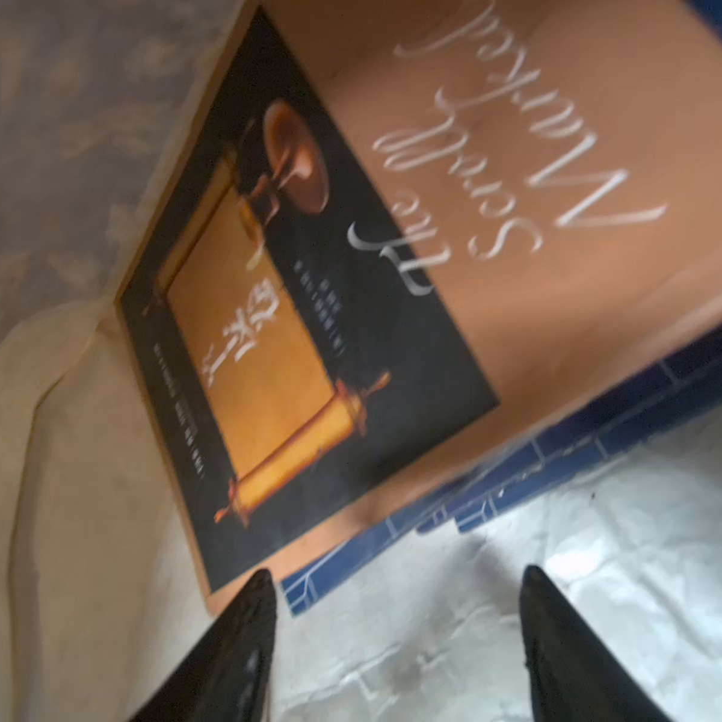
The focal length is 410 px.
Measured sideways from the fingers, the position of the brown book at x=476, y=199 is 1.7 centimeters right.
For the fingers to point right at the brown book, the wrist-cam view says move up.
